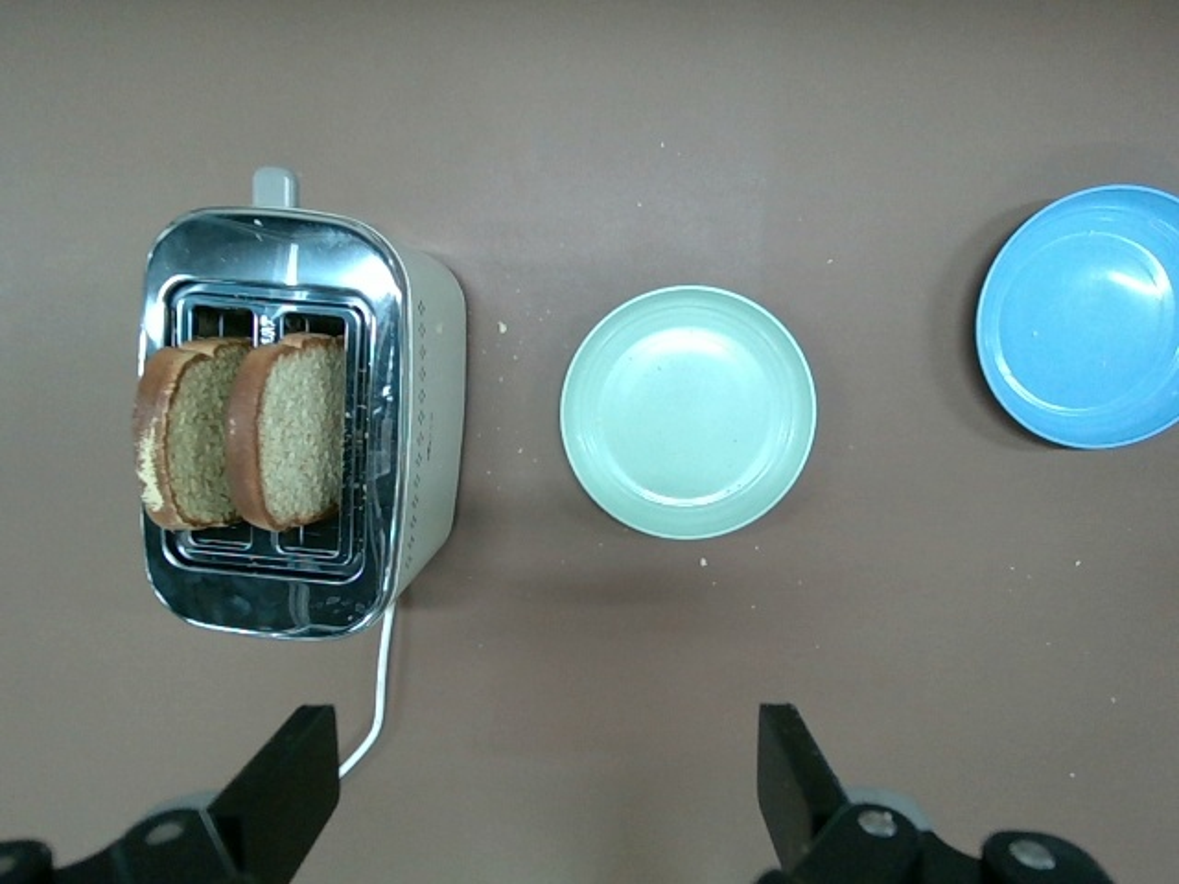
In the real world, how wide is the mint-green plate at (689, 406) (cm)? 19.8 centimetres
